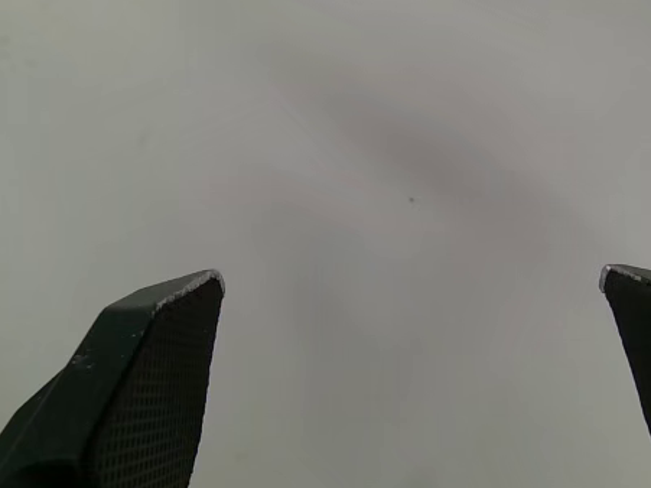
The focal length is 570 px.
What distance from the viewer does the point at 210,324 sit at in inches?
3.79

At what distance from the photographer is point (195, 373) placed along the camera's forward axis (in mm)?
87

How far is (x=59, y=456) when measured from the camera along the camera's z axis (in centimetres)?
5.7

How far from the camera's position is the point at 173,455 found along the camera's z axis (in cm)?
7.8

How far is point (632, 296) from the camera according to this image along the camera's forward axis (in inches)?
3.50

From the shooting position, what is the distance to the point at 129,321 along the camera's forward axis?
7.2 centimetres

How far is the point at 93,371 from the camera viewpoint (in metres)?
0.065

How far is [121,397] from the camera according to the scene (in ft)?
0.209

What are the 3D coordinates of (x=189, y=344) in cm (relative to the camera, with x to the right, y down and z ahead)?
(-2.0, 1.5, 8.6)

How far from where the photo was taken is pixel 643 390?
8.7 cm
